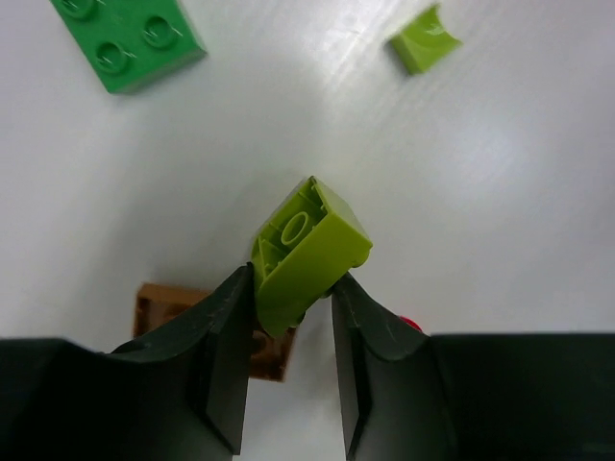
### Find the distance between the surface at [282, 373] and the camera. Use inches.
approximately 6.2 inches

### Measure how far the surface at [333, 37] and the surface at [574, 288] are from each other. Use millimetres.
approximately 151 millimetres

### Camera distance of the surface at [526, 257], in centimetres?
approximately 16.3 centimetres

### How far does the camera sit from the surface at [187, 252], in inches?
approximately 5.9 inches

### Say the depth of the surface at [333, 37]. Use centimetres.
approximately 13.0 centimetres

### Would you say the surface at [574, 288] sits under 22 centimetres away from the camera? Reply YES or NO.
YES

